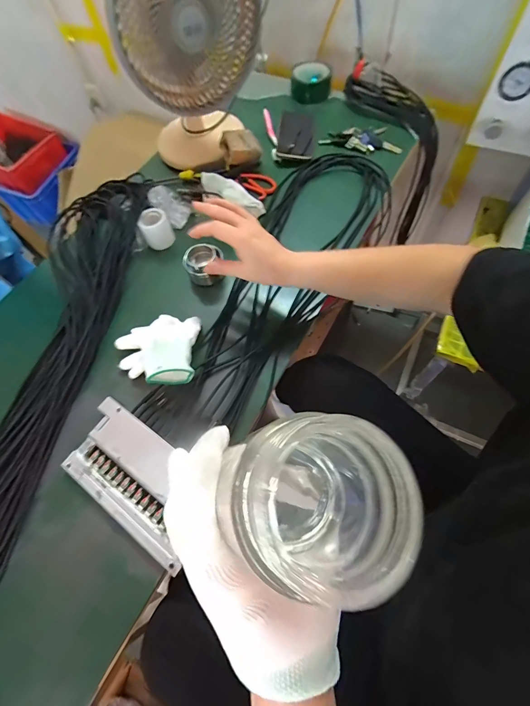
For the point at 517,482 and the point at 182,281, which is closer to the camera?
the point at 517,482

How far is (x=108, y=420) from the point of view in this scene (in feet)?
1.418

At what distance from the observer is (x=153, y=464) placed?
397 millimetres

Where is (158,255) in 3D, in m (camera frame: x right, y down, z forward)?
(-0.202, -0.184, 0.606)

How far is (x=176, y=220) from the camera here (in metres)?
0.610

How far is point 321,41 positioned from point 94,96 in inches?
44.27

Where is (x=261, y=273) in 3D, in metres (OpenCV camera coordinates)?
(-0.004, -0.104, 0.417)

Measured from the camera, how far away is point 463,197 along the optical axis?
1.013 meters

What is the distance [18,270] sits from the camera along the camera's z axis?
2.265 ft

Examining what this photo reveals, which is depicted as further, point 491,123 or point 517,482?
point 491,123

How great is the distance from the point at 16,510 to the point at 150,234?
17.79 inches

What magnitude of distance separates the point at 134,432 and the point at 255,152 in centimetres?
57.1

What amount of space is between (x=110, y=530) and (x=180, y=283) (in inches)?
16.81

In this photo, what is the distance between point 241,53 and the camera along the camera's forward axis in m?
0.568

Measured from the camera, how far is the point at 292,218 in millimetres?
598

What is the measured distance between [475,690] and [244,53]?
83.4 centimetres

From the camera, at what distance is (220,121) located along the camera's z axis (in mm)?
726

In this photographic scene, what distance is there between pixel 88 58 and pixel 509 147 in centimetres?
159.9

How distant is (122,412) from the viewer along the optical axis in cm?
43.3

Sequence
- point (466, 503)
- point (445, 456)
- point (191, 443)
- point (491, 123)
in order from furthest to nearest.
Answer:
point (491, 123), point (191, 443), point (445, 456), point (466, 503)

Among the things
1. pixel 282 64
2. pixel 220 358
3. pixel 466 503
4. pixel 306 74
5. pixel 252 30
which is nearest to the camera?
pixel 466 503

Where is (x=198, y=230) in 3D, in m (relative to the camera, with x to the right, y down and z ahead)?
(-0.087, -0.161, 0.417)

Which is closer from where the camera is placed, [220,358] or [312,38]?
[220,358]
